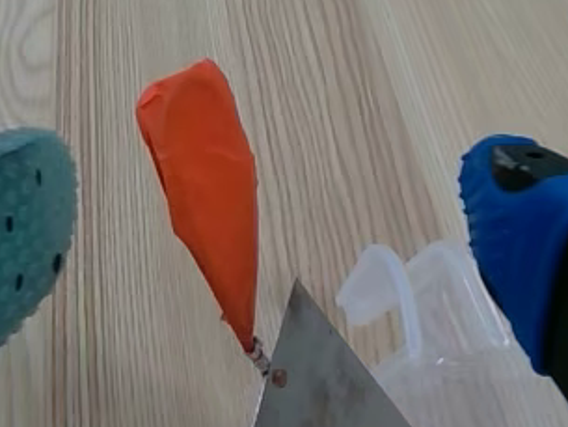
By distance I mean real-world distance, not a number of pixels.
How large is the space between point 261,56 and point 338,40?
0.152 ft

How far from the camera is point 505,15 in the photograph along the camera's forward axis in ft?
1.409

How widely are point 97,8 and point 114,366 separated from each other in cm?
18.5

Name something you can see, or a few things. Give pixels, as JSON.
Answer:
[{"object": "clear beaker", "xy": [429, 297]}]

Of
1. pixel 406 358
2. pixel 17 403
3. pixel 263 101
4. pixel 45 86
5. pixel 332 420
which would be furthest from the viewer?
pixel 263 101

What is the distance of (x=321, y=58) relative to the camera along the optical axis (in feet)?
1.223

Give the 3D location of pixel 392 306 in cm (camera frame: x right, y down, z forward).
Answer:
(4.4, 3.7, 29.8)

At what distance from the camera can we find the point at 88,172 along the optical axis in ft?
1.000

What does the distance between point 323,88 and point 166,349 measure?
15.5cm

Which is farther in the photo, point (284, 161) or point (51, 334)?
point (284, 161)

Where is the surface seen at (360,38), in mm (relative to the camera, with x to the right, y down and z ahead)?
(41, -95, 388)

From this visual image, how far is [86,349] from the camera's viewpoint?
0.265 meters

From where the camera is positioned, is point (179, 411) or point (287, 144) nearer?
point (179, 411)

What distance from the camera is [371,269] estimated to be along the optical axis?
30.7 cm

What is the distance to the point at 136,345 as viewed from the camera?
0.269 meters

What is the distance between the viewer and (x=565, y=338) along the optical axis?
104mm

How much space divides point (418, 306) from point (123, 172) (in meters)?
0.133

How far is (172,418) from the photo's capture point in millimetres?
258
